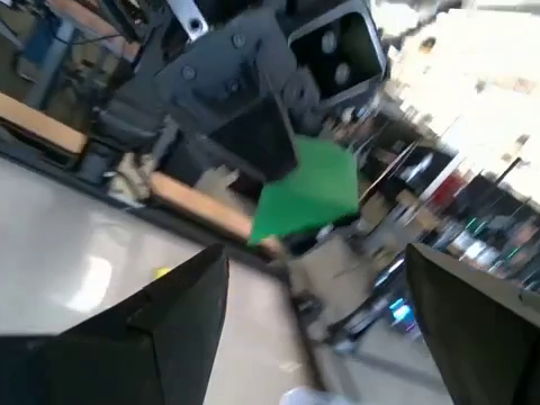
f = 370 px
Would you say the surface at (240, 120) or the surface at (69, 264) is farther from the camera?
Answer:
surface at (69, 264)
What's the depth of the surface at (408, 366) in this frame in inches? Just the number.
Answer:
102.3
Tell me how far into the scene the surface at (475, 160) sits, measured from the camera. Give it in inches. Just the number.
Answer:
146.6
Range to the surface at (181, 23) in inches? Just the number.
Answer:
5.8
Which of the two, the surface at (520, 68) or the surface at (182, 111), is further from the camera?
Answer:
surface at (520, 68)
